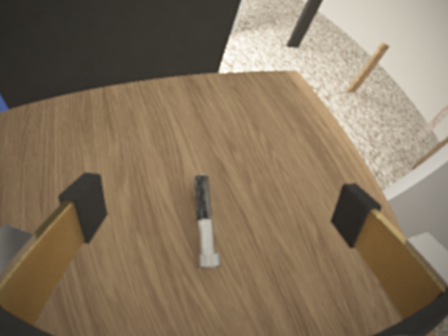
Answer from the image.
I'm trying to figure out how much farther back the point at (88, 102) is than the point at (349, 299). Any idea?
3.4 centimetres.
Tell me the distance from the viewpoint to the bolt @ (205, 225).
19.6 centimetres.
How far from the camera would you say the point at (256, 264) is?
21.0 centimetres.
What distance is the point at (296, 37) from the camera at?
212.4 centimetres.
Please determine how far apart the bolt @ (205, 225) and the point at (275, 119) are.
19.8 centimetres.
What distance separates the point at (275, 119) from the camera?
31.8 centimetres.
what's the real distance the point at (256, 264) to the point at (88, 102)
28.4 centimetres.
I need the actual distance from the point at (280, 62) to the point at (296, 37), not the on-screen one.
53.8 centimetres.
